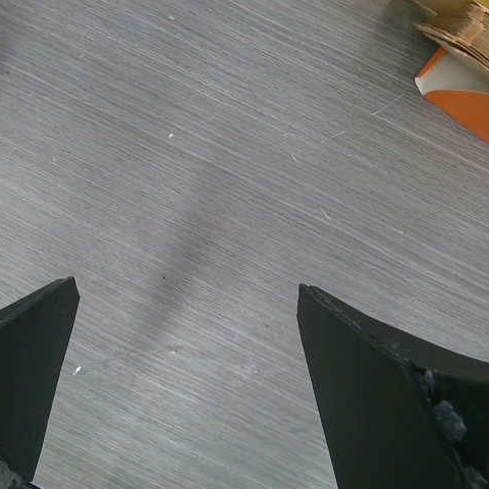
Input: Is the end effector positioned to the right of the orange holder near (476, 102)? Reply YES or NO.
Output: NO
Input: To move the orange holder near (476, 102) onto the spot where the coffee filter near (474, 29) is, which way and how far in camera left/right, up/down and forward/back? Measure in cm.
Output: 4.3 to the left, then 1.7 up, then 5.7 back
